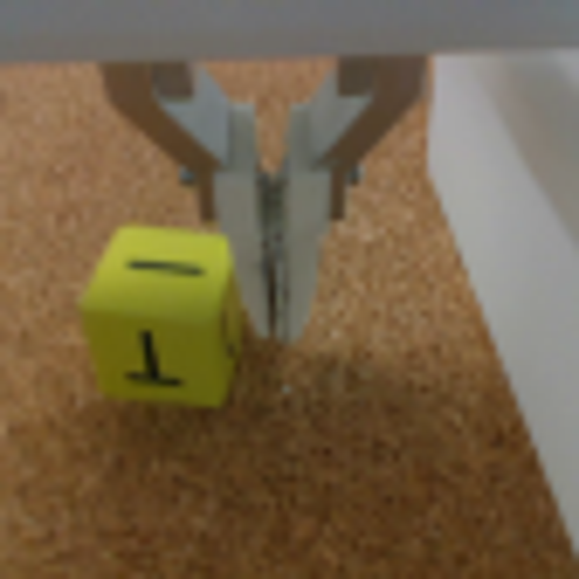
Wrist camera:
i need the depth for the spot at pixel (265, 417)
0.195 m

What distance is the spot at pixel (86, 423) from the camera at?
0.192 m

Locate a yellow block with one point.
(161, 320)

